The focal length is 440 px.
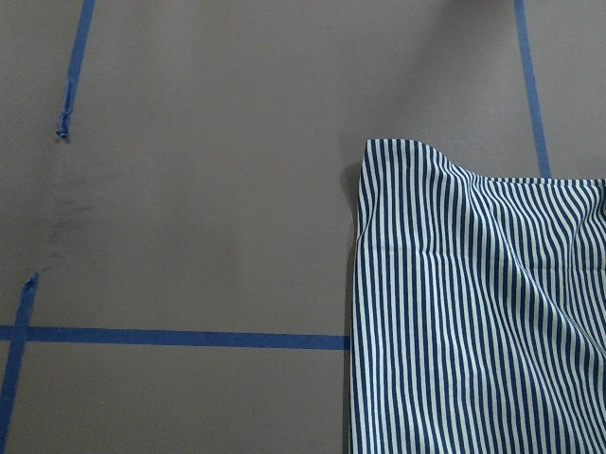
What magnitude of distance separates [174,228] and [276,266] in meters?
0.081

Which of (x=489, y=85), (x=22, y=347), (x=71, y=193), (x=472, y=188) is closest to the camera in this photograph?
(x=22, y=347)

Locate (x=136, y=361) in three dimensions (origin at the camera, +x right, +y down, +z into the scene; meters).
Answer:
(-0.114, 0.091, 0.301)

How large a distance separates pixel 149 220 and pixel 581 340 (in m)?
0.332

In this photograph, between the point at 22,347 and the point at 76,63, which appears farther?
the point at 76,63

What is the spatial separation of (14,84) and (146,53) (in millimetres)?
107

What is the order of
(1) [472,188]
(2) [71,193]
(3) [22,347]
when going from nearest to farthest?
(3) [22,347] < (2) [71,193] < (1) [472,188]

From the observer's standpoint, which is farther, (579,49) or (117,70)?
(579,49)

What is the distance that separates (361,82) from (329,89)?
3.0 centimetres

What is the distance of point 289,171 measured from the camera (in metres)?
0.353

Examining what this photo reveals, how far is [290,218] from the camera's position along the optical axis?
0.342m

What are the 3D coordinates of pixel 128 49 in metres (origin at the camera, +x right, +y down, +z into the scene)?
(-0.148, -0.153, 0.373)

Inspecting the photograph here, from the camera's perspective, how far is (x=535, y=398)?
0.309 m

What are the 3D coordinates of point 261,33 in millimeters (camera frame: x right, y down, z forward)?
(-37, -174, 390)

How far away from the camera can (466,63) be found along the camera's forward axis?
1.309ft

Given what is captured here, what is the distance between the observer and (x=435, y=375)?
0.313 m

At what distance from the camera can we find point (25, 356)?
0.296m

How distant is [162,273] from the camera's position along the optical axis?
0.320 meters

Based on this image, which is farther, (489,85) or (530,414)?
(489,85)

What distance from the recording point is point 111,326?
0.306m

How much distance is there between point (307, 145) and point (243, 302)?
137 mm

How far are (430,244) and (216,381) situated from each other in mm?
187

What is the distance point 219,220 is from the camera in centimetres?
33.6
